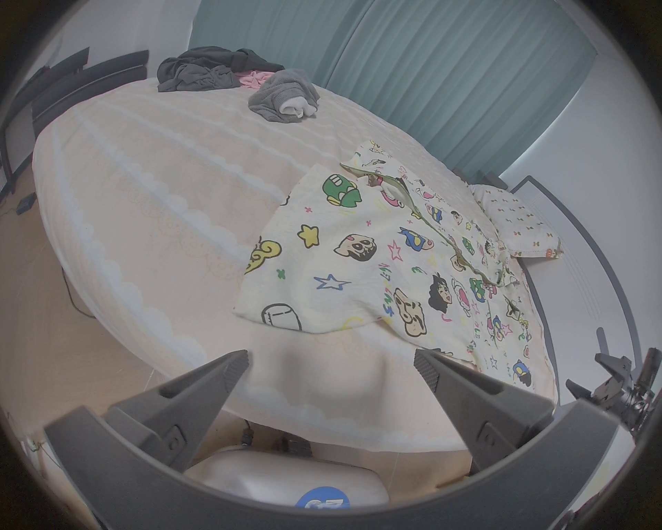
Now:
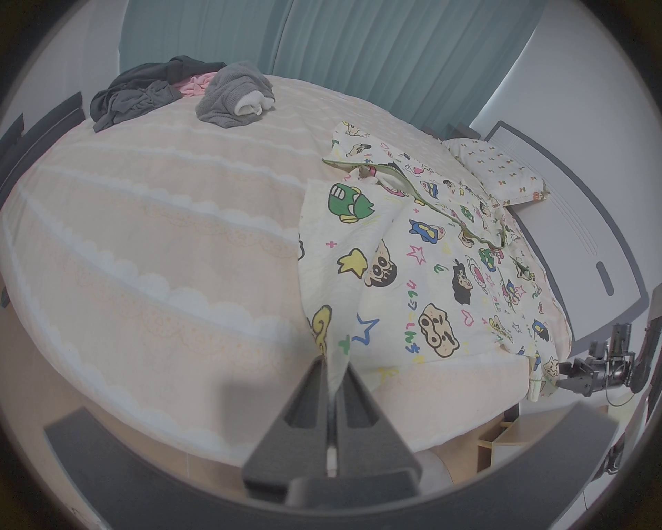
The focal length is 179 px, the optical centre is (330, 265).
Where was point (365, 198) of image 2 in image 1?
[358, 194]
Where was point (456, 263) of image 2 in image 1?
[437, 275]
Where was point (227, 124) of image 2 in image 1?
[270, 118]
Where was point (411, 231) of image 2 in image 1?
[399, 232]
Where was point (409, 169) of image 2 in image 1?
[418, 191]
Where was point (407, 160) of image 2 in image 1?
[421, 186]
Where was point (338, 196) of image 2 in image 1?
[335, 182]
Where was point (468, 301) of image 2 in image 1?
[443, 310]
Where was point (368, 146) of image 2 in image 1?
[384, 162]
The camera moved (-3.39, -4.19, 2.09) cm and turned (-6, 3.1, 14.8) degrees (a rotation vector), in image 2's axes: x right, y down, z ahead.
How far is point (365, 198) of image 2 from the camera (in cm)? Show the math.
Match in image 1: (358, 194)
Lens distortion: small
Without the rotation = (358, 194) rotated by (6, -3.1, -14.8) degrees = (327, 168)
Shift in x = 327 − 365 = -38 px
Pixels from centre = 327 − 330 = -3 px
Depth = (focal length × move right − pixels from centre × move ahead) ÷ shift = (179 × (-3.39) − (-3) × 2.09) ÷ (-38) = (-606.81 − (-6.27)) ÷ (-38) = -600.54 ÷ (-38) = 15.8 cm
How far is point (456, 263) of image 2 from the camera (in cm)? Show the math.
Match in image 1: (437, 275)
Lens distortion: too large to triangulate
Depth ≈ 20.0 cm
